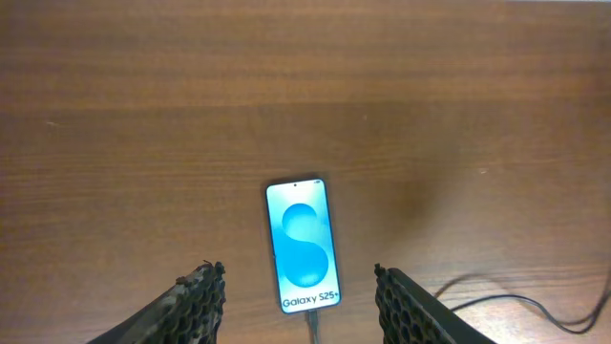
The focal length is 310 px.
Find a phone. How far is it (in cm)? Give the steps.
Position in the image: (298, 206)
Edge pixels: (293, 182), (312, 308)
Apparent size = sqrt((312 - 293)**2 + (308 - 182)**2) = 127 px
Real size ~ 15.6 cm
Distance from the camera = focal length * real size / apparent size = 310 * 15.6 / 127 = 38.1 cm
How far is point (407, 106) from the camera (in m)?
0.420
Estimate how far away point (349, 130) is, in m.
0.407
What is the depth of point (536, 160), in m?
0.443
